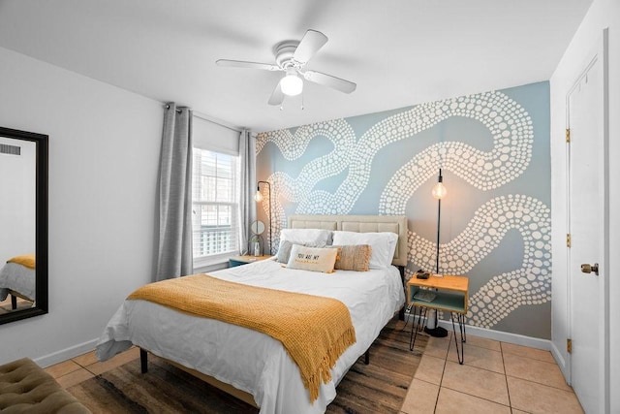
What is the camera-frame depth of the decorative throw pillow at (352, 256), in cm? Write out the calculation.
Edges: (336, 258), (370, 258)
Physical size across the view: about 35.2 cm
Size in the image = 370 - 336 = 34 px
Focal length: about 290 px
Depth = focal length * physical size / size in the image = 290 * 35.2 / 34 = 300.2 cm
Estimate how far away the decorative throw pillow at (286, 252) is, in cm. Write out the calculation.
Edges: (288, 240), (280, 263)
Physical size across the view: about 27.6 cm
Size in the image = sqrt((288 - 280)^2 + (263 - 240)^2) = 24 px
Depth = focal length * physical size / size in the image = 290 * 27.6 / 24 = 333.5 cm
